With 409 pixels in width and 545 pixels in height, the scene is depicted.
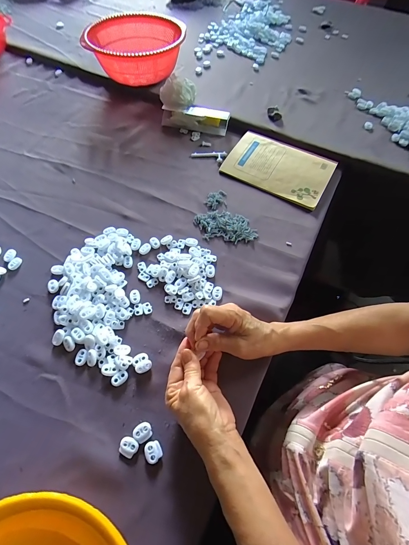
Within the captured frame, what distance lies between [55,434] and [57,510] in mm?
82

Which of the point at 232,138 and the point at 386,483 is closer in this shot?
the point at 386,483

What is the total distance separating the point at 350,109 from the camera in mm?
681

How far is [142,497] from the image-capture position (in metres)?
0.302

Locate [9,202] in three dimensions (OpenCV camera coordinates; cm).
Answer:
(-37.6, -13.6, 51.8)

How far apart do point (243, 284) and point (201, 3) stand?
119.2cm

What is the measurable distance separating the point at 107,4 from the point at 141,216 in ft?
3.368

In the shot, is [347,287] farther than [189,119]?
Yes

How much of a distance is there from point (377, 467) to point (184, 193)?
0.489 meters

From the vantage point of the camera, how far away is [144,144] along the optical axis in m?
0.612

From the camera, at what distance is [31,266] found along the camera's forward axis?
449 mm

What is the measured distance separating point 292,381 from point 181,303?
41.0 cm

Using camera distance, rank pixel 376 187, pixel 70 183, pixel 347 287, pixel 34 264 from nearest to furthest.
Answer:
pixel 34 264 → pixel 70 183 → pixel 376 187 → pixel 347 287

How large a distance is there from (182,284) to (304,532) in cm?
32.3

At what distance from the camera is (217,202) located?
1.714 ft

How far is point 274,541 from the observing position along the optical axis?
0.241 metres

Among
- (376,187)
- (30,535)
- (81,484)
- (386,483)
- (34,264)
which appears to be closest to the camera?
(386,483)

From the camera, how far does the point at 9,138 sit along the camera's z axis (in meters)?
0.613

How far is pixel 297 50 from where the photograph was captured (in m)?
0.851

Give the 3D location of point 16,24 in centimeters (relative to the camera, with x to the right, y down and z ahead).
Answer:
(-59.5, -78.6, 84.6)

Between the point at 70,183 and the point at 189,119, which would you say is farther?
the point at 189,119

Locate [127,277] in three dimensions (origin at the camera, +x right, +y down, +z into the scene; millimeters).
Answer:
(-127, 8, 440)

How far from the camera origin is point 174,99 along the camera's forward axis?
24.43 inches
